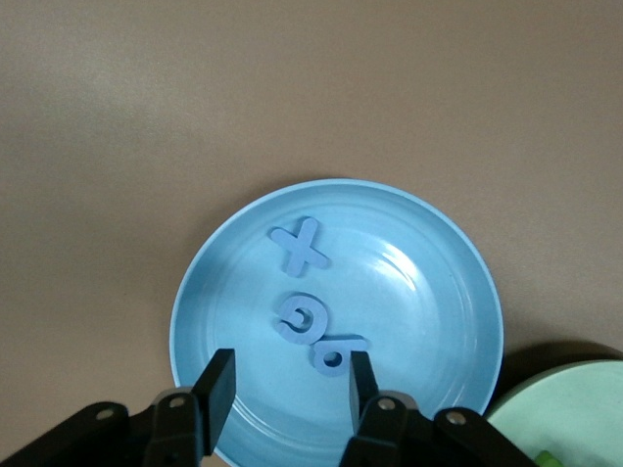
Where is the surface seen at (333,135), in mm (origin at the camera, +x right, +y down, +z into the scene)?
(14, -60, 235)

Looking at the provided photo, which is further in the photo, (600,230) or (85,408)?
(600,230)

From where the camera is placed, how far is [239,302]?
23.8 centimetres

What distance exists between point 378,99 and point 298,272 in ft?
0.387

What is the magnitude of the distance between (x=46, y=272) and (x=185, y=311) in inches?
3.88

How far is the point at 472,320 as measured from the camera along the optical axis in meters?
0.230

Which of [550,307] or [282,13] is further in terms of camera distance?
[550,307]

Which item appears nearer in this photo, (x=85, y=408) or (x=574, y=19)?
(x=85, y=408)

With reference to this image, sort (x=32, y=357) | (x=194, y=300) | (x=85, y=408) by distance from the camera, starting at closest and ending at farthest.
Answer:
(x=85, y=408), (x=194, y=300), (x=32, y=357)

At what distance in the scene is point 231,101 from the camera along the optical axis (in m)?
0.232

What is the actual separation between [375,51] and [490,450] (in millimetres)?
215

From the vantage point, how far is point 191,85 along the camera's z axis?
9.10 inches

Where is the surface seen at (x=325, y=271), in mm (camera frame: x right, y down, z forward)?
(9, 24, 239)

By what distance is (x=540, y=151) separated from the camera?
23.8 cm

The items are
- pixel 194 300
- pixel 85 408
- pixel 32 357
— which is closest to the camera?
pixel 85 408

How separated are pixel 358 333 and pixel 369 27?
0.190m

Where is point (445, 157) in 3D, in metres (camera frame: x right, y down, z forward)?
(0.084, -0.048, 0.238)

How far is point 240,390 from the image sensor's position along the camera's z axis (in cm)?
24.2

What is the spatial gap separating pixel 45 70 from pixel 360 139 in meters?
0.195

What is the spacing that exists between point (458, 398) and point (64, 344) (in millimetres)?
255

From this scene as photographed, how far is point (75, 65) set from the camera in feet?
0.751

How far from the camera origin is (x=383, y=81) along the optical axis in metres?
0.232

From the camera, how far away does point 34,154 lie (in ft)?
0.766
